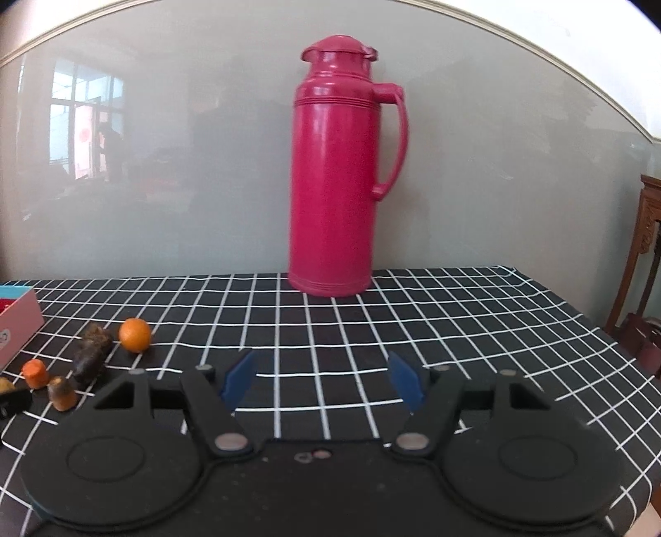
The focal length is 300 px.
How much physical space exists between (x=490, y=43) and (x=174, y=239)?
763mm

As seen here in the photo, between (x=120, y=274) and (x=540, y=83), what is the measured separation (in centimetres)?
101.5

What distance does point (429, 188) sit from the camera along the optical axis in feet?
1.775

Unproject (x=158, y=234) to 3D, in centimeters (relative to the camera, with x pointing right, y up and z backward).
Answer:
(-30.0, 8.4, -49.8)

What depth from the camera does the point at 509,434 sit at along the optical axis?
0.053 meters

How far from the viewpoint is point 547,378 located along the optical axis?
0.895 feet

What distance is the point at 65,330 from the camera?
0.311 m

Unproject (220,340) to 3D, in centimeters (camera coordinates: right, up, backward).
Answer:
(-11.9, -6.9, -33.9)

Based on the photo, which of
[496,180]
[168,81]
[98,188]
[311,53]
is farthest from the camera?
[496,180]

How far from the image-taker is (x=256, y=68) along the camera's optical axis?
419mm

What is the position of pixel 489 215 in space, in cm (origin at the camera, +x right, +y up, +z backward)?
(35.5, 14.0, -57.8)

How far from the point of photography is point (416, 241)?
1.891 ft

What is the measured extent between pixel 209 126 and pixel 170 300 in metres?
0.293

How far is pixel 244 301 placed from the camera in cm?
42.7

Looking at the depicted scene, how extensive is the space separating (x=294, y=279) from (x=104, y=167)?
41.7 cm

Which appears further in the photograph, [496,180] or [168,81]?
[496,180]

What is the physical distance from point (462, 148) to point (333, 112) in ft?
0.988

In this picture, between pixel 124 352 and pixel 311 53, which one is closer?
pixel 124 352

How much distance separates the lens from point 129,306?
390mm

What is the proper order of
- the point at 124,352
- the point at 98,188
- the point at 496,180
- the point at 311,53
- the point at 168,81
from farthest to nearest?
1. the point at 496,180
2. the point at 98,188
3. the point at 168,81
4. the point at 311,53
5. the point at 124,352

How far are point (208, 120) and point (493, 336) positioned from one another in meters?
0.550

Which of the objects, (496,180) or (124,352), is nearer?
(124,352)

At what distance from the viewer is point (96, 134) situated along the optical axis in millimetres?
405
